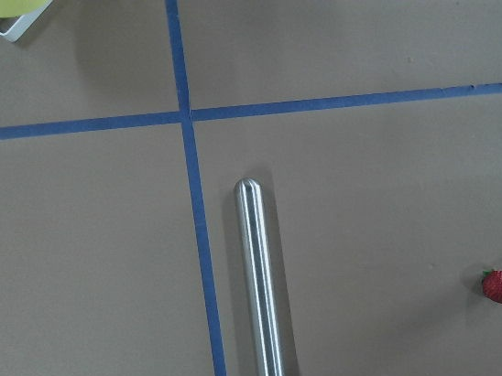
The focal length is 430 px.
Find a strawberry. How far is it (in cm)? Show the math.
Pixel: (499, 284)
Opposite edges: (500, 271), (500, 303)
Size in the image = 303 - 271 = 32 px
Actual size ≈ 2.9 cm
Distance = focal length * actual size / size in the image = 430 * 2.9 / 32 = 39.0 cm
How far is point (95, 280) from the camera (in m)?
0.354
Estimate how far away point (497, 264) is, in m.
0.409
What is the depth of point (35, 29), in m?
0.342
